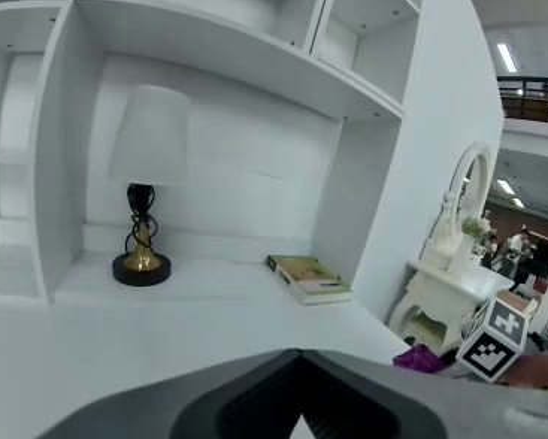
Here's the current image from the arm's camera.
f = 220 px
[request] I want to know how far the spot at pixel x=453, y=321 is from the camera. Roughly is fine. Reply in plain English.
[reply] The spot at pixel x=453, y=321 appears at a camera distance of 84 centimeters.
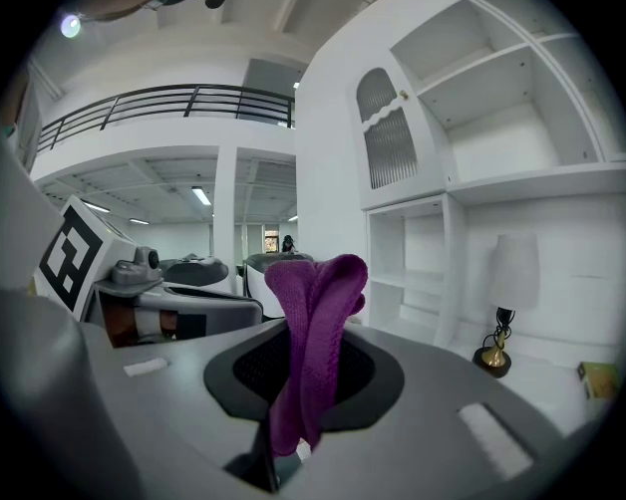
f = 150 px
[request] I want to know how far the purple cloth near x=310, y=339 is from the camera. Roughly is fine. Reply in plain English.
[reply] The purple cloth near x=310, y=339 appears at a camera distance of 8 centimeters.
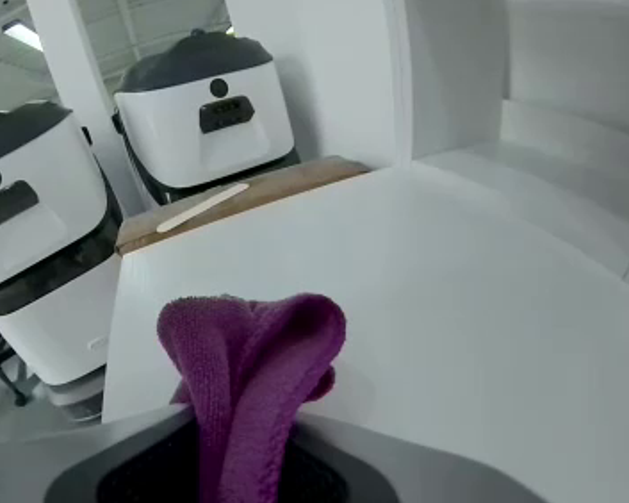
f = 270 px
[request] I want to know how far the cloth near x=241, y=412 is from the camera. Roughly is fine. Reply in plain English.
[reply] The cloth near x=241, y=412 appears at a camera distance of 8 centimeters.
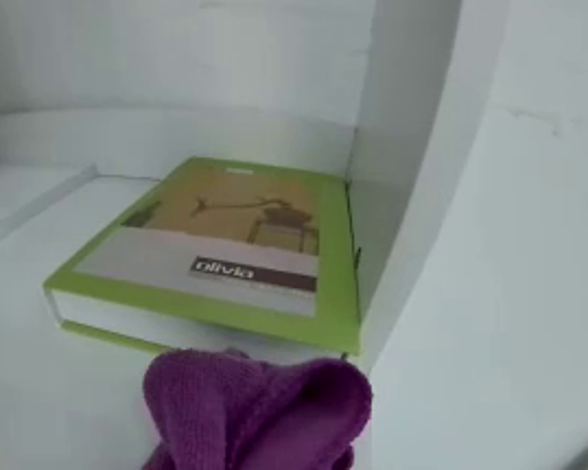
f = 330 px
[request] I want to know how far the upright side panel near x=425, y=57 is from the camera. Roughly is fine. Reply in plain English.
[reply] The upright side panel near x=425, y=57 appears at a camera distance of 13 centimeters.
